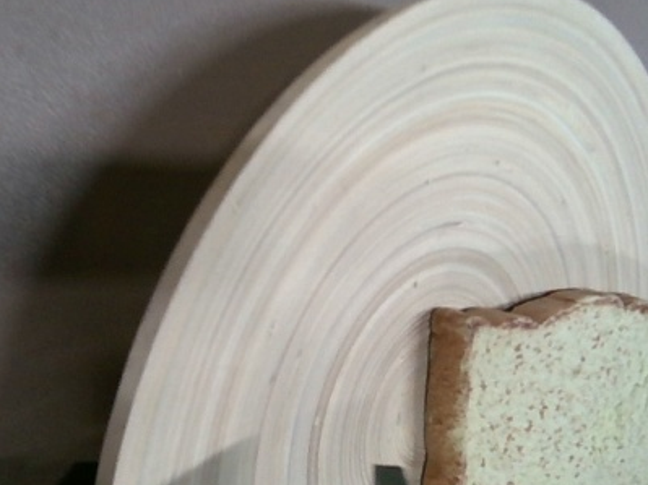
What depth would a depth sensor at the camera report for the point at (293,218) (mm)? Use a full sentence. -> In this image, the depth of the point at (293,218) is roughly 155 mm.
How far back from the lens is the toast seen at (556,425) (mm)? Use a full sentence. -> The range from the camera to the toast seen at (556,425) is 257 mm.
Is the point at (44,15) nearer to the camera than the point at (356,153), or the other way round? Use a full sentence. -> Of the point at (44,15) and the point at (356,153), the one nearer the lens is the point at (44,15).
